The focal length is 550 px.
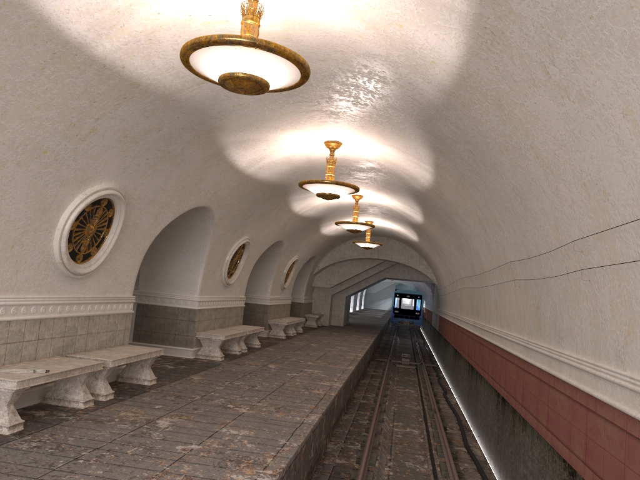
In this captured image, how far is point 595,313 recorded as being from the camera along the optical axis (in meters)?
4.32

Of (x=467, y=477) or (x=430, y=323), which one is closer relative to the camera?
(x=467, y=477)

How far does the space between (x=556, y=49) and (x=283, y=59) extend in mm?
1845

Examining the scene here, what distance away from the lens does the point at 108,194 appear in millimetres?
6757

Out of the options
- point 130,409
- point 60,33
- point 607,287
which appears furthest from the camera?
point 130,409

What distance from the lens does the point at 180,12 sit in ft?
15.9

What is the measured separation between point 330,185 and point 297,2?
413 centimetres

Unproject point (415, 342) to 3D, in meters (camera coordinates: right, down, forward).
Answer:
(5.52, 5.88, 31.90)

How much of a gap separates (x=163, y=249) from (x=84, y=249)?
4274 mm

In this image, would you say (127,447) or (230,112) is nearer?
(127,447)

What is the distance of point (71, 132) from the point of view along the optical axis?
564 cm

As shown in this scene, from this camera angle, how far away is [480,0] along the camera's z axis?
3.49 meters

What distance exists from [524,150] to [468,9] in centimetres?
151

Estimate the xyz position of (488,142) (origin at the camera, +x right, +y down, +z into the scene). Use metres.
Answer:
(1.66, -0.96, 5.46)

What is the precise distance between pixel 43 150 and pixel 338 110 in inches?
144

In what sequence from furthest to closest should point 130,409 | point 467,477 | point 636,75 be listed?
point 467,477 > point 130,409 > point 636,75

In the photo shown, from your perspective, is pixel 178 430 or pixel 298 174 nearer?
pixel 178 430

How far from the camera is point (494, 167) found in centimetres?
583

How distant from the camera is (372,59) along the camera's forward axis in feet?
17.9

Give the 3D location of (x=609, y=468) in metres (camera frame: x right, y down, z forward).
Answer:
(2.04, 1.62, 3.92)

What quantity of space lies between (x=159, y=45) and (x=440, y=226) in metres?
8.33

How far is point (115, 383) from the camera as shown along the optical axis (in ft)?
25.9

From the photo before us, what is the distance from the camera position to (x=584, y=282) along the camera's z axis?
4497 mm
